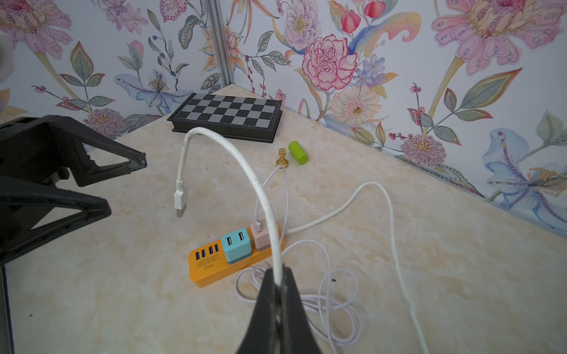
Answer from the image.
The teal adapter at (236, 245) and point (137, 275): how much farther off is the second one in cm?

4.9 cm

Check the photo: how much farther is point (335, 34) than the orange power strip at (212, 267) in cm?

15.9 cm

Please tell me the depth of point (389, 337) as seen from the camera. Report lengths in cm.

27.6 cm

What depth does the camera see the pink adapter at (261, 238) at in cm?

29.8 cm

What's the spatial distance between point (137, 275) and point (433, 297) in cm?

47.9 cm

